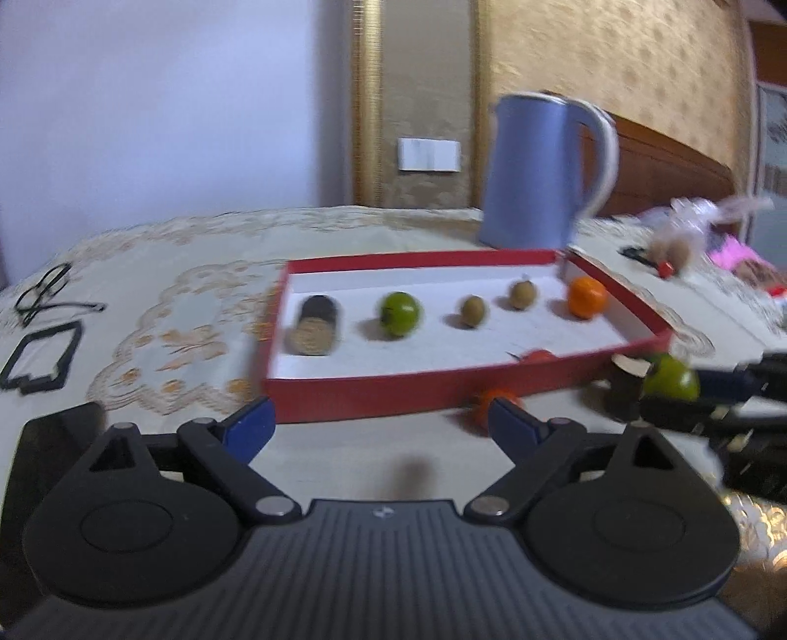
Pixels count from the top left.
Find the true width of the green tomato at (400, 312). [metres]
Roughly 0.03 m.
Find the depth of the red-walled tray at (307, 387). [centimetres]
Roughly 20 cm.
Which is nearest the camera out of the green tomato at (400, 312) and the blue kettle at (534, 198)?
The green tomato.
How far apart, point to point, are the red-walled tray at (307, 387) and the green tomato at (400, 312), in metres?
Roughly 0.11 m.
